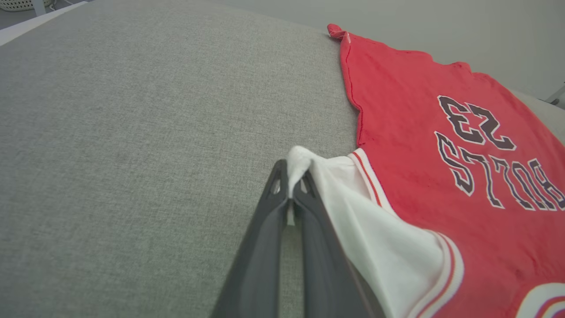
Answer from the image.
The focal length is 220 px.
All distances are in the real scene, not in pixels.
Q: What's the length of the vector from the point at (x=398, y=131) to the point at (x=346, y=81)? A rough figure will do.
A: 8 centimetres
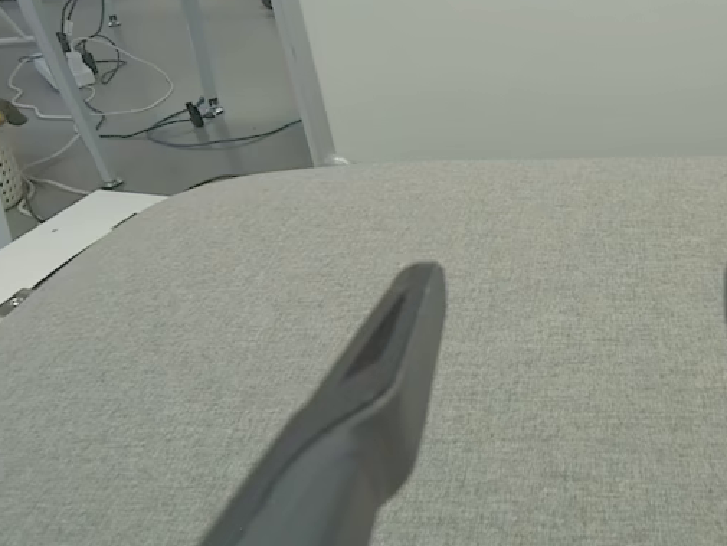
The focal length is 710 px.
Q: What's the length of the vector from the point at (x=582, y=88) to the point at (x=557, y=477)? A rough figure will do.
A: 50 centimetres
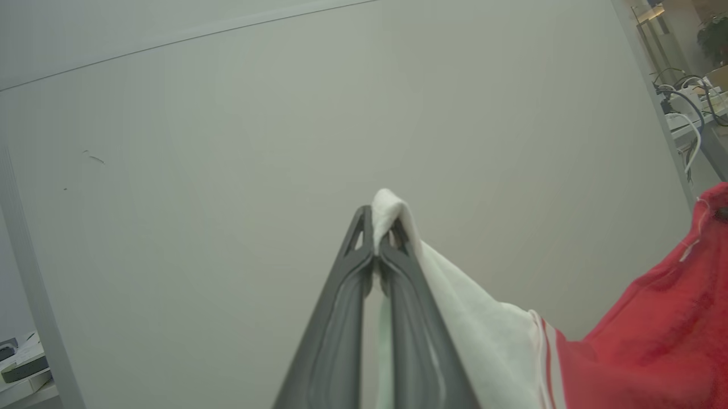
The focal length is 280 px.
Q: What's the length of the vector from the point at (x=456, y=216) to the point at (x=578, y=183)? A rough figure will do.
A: 26 centimetres
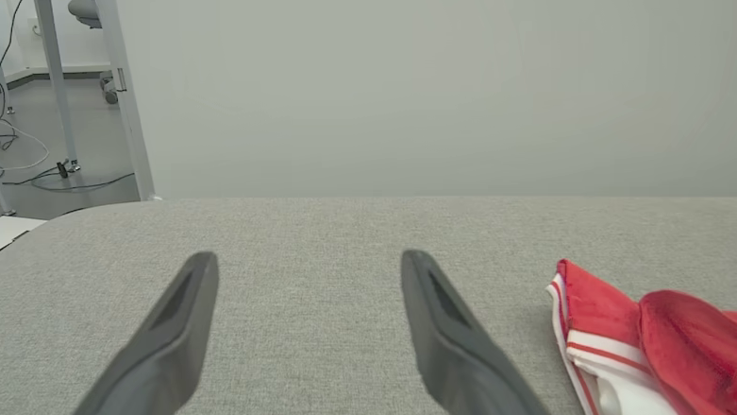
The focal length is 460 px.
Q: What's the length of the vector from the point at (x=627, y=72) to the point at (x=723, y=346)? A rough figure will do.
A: 52 centimetres
